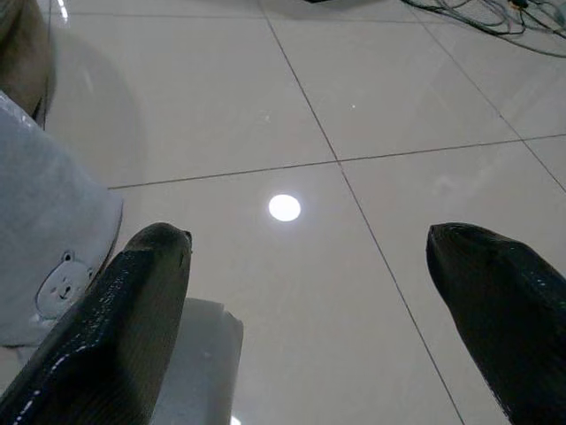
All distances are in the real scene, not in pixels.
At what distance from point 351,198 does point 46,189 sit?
50.0 cm

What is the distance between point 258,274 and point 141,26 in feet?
2.310

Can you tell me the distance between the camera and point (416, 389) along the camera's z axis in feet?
1.686

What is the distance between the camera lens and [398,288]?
1.998ft

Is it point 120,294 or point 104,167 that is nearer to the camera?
point 120,294

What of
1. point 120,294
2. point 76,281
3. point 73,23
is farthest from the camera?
point 73,23

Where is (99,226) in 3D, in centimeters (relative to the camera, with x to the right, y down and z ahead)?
(-28.0, 2.4, 54.0)

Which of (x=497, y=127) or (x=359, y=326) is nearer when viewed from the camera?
(x=359, y=326)

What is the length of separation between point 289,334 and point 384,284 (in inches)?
7.43

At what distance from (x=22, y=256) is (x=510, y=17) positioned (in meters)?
1.693

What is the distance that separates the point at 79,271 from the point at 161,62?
52.9 cm

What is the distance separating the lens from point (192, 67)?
824 mm

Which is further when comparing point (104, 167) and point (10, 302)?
point (104, 167)

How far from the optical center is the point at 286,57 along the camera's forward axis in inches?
36.13

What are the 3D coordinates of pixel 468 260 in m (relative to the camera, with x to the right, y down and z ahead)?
(0.042, 0.012, 0.082)

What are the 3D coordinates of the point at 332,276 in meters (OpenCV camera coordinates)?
(0.078, 0.110, 0.592)

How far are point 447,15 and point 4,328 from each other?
1.485 metres

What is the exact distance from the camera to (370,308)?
0.574 metres

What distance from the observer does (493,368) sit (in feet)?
0.247

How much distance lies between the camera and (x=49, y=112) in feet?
2.202

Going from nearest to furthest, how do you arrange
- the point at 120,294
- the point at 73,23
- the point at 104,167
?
the point at 120,294
the point at 104,167
the point at 73,23

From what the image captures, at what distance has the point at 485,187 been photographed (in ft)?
2.677

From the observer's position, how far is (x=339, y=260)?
2.013ft
